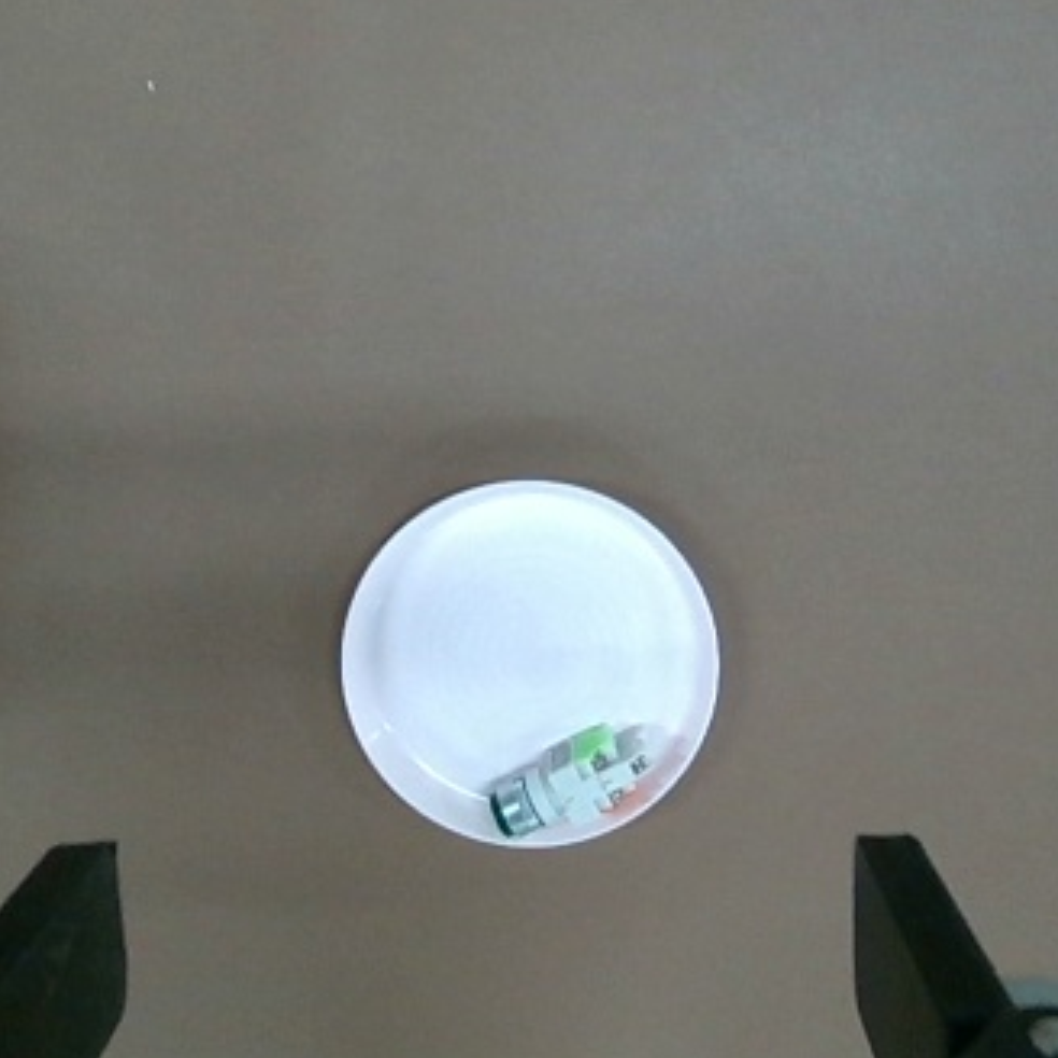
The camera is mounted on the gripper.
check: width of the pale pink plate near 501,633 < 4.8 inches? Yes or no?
No.
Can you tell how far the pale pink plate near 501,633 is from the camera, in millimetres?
622 millimetres.
